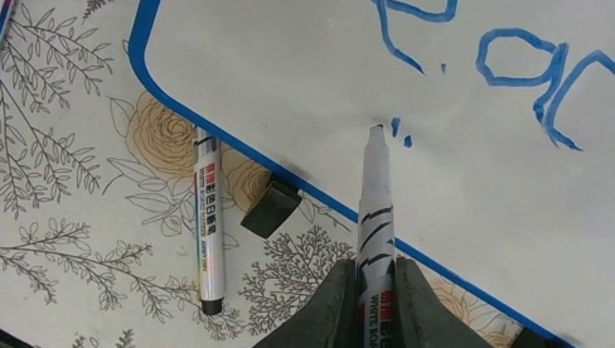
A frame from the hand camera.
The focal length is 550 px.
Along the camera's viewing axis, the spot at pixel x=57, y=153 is 9 inches out.
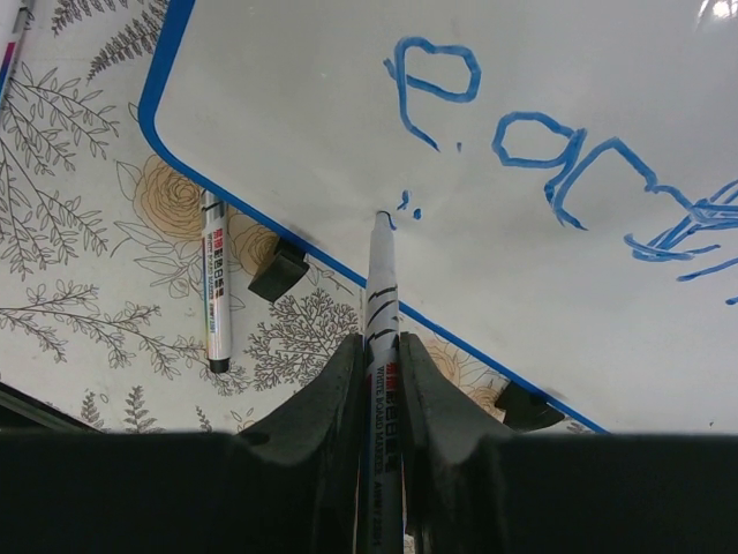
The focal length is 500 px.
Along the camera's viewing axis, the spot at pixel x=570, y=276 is 7 inches out.
